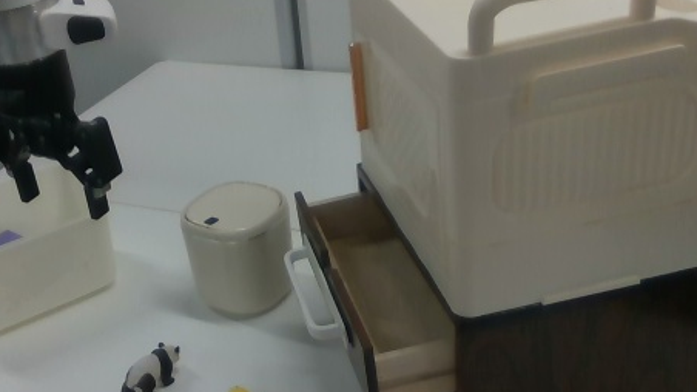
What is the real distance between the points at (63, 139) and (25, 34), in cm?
10.9
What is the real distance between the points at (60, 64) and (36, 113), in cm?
5.0
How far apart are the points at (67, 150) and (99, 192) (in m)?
0.05
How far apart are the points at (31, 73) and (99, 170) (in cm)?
10.6
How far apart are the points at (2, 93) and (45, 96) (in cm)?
3.8
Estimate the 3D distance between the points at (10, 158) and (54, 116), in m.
0.09
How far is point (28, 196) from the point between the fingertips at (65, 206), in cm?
4.5
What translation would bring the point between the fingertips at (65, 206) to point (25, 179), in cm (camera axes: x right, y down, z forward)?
-4.2, -2.7, 0.5
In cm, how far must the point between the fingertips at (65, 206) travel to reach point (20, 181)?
5.2
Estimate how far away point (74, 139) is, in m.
0.89
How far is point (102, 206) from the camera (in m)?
0.91
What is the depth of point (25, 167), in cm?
94.9
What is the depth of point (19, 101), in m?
0.84
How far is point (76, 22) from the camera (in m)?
0.82
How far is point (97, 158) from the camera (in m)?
0.87
